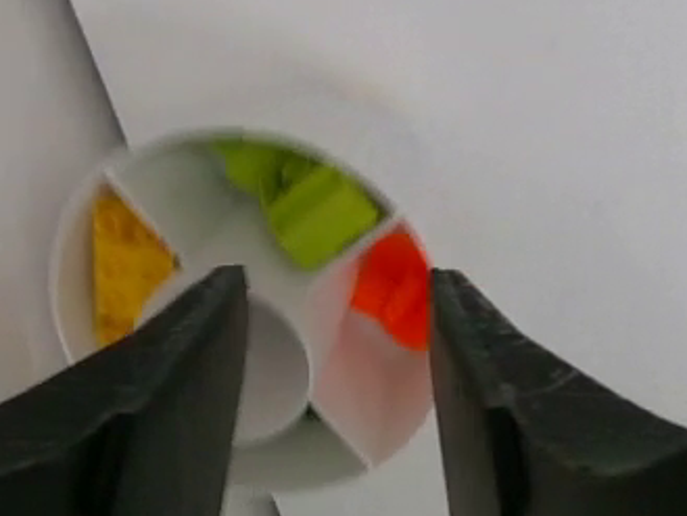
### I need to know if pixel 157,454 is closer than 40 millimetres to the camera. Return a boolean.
false

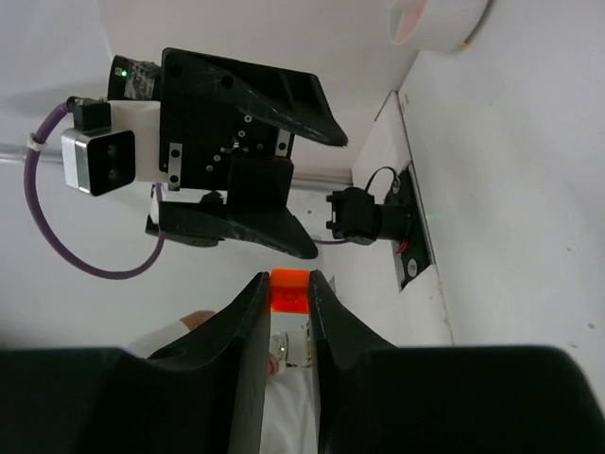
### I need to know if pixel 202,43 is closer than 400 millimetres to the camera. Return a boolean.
false

